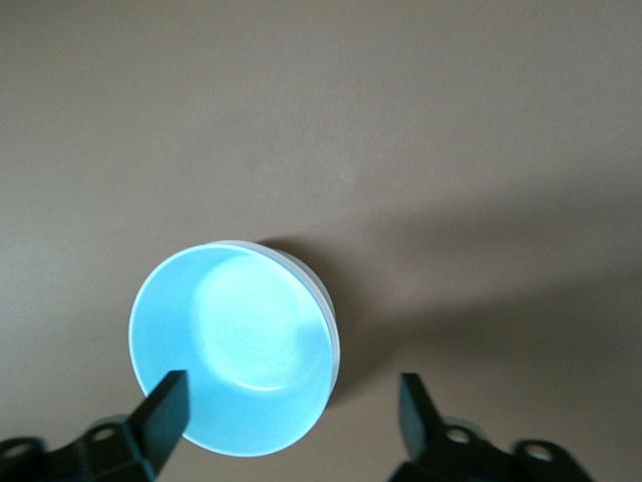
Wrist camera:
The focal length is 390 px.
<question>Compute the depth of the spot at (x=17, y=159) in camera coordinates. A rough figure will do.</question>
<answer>30 cm.</answer>
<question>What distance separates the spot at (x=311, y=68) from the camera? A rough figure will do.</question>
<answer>24 cm.</answer>
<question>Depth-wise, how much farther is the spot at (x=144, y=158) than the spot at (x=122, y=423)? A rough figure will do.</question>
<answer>16 cm.</answer>
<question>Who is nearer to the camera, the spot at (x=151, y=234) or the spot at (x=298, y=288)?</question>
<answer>The spot at (x=298, y=288).</answer>
